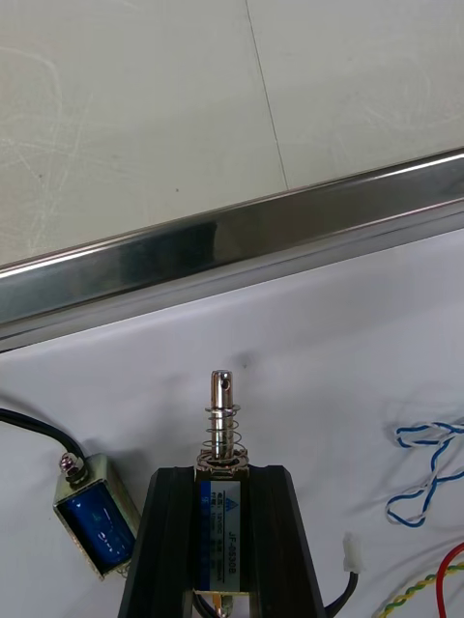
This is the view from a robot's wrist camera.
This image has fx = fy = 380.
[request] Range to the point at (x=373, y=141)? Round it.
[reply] 0.12 metres.
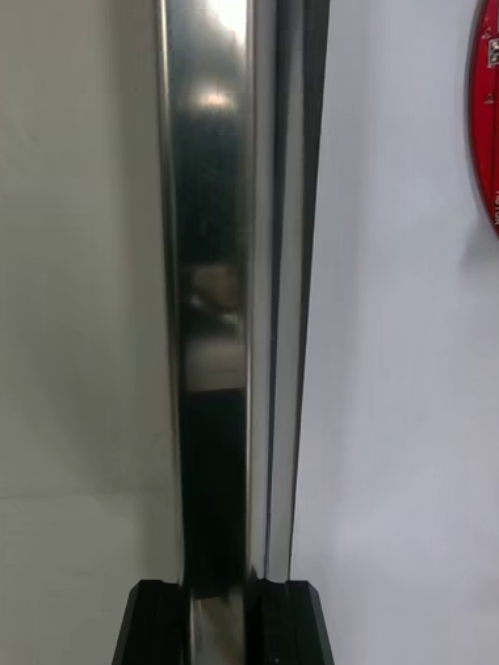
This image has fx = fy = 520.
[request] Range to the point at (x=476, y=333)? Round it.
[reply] 0.11 metres.
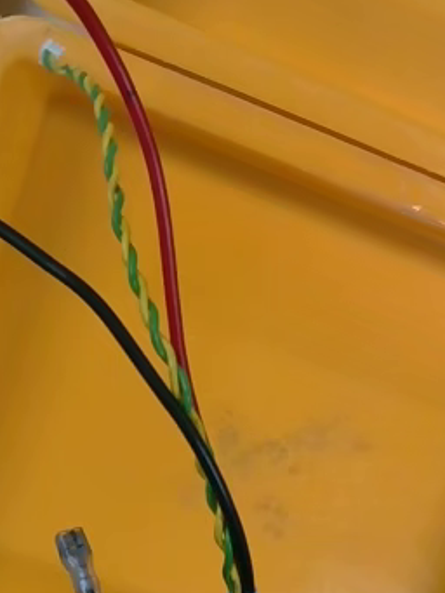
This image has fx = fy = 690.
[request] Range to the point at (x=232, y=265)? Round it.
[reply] 0.33 metres.
